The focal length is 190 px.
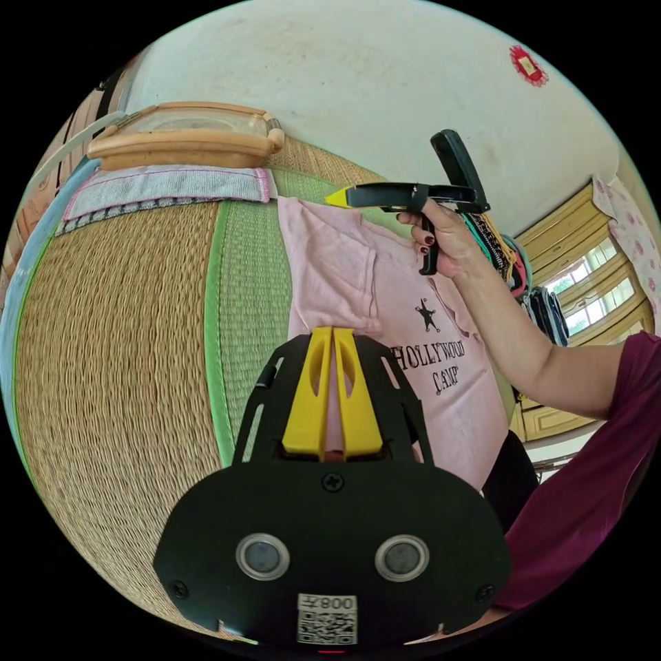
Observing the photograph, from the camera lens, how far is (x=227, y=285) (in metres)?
0.214

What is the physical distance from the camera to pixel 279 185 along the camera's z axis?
1.136 ft

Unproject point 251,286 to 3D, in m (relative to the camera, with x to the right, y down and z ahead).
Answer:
(-0.106, -0.064, 0.234)

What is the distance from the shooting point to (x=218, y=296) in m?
0.204

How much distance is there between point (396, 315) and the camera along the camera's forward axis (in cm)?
37.1

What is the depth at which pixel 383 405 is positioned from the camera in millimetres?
75

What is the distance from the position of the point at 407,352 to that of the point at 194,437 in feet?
1.151

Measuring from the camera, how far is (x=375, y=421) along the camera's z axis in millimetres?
70

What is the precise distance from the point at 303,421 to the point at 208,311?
187mm

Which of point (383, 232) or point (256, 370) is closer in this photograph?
point (256, 370)

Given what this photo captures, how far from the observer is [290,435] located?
64 millimetres

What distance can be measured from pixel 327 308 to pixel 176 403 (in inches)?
8.72

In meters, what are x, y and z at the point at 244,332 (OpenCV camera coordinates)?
(-0.101, -0.003, 0.208)

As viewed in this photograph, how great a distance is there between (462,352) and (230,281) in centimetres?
58.7

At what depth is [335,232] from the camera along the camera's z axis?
37.1 cm

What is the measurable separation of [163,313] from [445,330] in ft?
1.920

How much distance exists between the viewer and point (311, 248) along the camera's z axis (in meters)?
0.311

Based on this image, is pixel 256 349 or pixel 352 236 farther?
pixel 352 236

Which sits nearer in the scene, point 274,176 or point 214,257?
point 214,257

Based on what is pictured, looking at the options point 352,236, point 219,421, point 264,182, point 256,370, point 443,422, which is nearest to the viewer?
point 219,421

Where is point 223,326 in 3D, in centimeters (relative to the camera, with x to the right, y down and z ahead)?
(-12.3, -1.0, 19.6)

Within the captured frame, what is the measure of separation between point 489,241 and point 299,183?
1.065 m

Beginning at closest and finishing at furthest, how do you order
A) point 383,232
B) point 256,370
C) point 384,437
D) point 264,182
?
point 384,437, point 256,370, point 264,182, point 383,232
